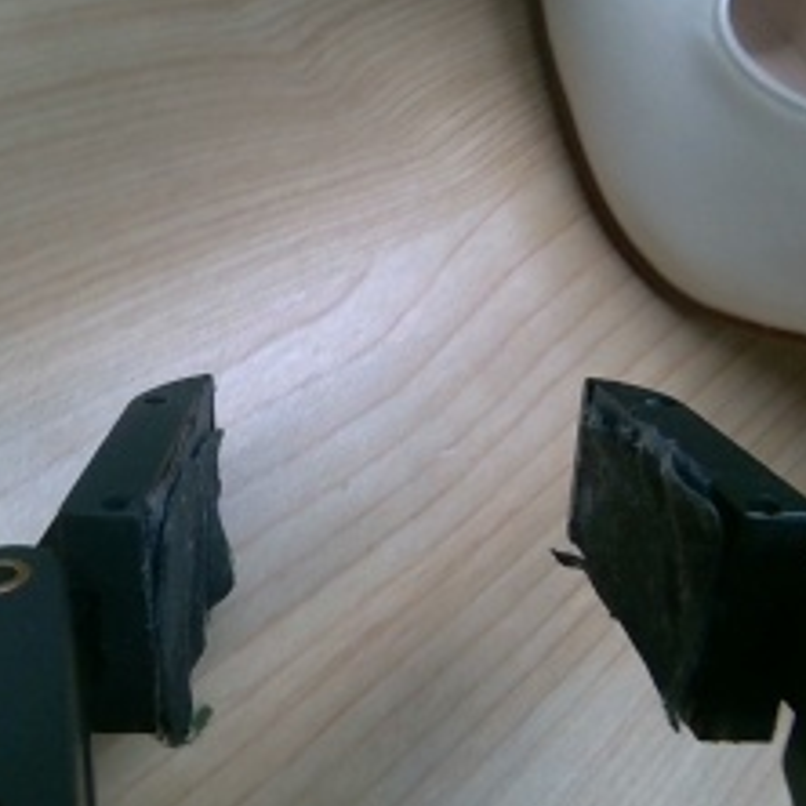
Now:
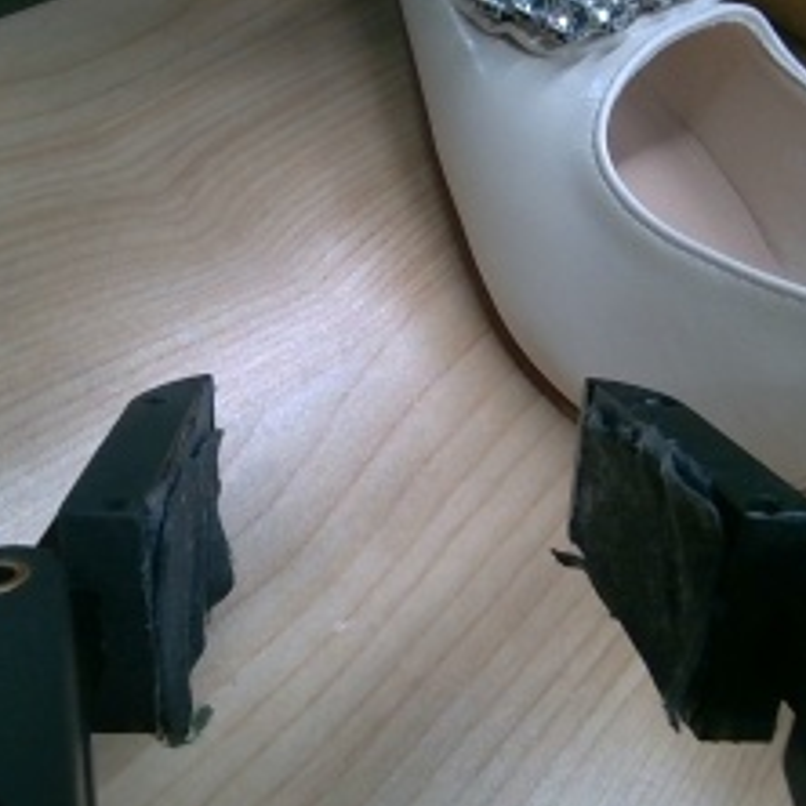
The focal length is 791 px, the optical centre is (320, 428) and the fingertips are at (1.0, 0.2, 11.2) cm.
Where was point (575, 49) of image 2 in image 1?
out of view
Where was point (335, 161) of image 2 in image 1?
[449, 45]
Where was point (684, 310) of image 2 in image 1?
[796, 171]
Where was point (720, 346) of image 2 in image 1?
out of view
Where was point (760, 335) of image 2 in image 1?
out of view
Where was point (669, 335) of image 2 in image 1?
[778, 199]
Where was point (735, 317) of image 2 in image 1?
out of view
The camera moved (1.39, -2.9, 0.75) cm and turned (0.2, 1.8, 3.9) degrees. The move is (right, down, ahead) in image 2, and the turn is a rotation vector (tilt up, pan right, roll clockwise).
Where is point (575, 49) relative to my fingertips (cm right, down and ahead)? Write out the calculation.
Same point in image 1: out of view, so can't triangulate
Depth by eye: about 14.1 cm
Right of the camera = (x - centre x) * depth / focal length = (575 - 320) * 14.1 / 791 = 4.5 cm
Down from the camera = (y - centre y) * depth / focal length = (49 - 428) * 14.1 / 791 = -6.8 cm
From the fingertips = (right, down, depth) - fingertips = (4.5, -6.8, 14.1) - (1.0, 0.2, 11.2) = (3.5, -7.0, 2.9) cm
Is that point where the fingertips would close? no
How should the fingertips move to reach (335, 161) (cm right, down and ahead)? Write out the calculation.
Same point in image 1: (449, 45)
Lens distortion: small
With the camera's turn undone = (449, 45) rotated by (-0.2, -1.8, -3.9) degrees = (397, 43)
Parallax in y = 43 - 161 = -118 px
Pixels from centre = 43 - 428 = -385 px
Depth = (focal length * move down - pixels from centre * move ahead) / parallax = (791 * (-2.9) - (-385) * 0.75) / (-118) = (-2293.9 - (-288.75)) / (-118) = -2005.15 / (-118) = 17.0 cm
Right of the camera = (x - centre x) * depth / focal length = (335 - 320) * 17.0 / 791 = 0.3 cm
Down from the camera = (y - centre y) * depth / focal length = (161 - 428) * 17.0 / 791 = -5.7 cm
From the fingertips = (right, down, depth) - fingertips = (0.3, -5.7, 17.0) - (1.0, 0.2, 11.2) = (-0.7, -5.9, 5.8) cm
Is that point where the fingertips would close? no
